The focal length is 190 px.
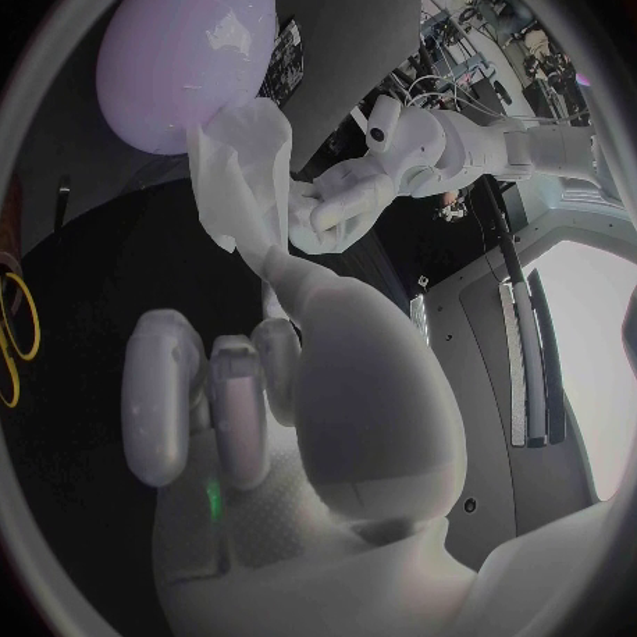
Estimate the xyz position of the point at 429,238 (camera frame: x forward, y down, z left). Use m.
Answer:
(2.267, -0.895, -1.553)

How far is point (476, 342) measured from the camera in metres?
1.398

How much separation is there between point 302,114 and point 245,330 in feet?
1.783

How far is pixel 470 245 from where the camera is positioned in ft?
6.867

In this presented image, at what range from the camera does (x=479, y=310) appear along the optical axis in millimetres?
1576

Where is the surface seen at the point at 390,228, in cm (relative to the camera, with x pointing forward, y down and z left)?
(236.5, -99.2, -99.4)

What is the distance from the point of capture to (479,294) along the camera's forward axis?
5.604 feet

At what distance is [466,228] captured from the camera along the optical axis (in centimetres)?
203.4

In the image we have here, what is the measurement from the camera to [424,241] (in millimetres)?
2297

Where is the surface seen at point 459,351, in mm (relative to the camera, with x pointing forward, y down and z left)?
(1488, 251, -1354)

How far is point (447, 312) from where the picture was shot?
1.924m

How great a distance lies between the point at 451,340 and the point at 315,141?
6.201 ft

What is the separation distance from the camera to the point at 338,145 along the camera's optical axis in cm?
248.8

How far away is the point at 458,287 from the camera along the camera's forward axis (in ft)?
6.717
